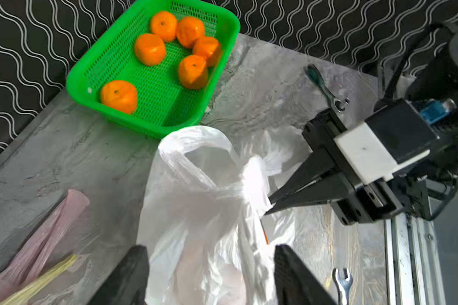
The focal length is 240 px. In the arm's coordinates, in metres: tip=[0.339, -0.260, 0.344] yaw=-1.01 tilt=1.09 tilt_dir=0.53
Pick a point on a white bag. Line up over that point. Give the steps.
White bag: pixel (210, 278)
Where the gripper would land: (205, 285)
Gap right in the image: about 0.004 m
Gap up in the image: about 0.005 m
Image right, in the arm's axes = (cos(yaw), sin(yaw)) = (cos(-1.01), sin(-1.01)) = (0.532, -0.847)
Image up, in the arm's axes = (-sin(yaw), cos(yaw)) = (0.847, 0.532)
Move = gap right * image right + gap up * image up = 0.004 * (0.532, -0.847) + 0.005 * (0.847, 0.532) = (0.006, -0.001) m
Goal = tip + move = (0.339, -0.260) + (0.006, -0.001) = (0.345, -0.261) m
Distance to move = sqrt(0.006^2 + (-0.001)^2) = 0.006 m
Lined up to begin with (within 0.02 m)? 0.006 < 0.02, so yes
